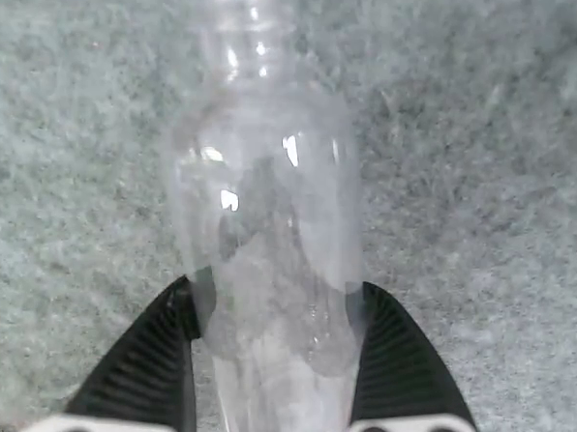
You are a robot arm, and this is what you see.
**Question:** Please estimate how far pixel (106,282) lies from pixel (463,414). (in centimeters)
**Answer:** approx 13.9 centimetres

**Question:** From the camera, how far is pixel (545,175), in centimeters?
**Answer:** Somewhere near 13.7 centimetres.

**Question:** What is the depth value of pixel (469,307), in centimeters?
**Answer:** That's 16.2 centimetres.

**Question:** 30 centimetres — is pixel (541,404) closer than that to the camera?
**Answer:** Yes

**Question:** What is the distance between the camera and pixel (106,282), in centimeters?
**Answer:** Around 17.2 centimetres.

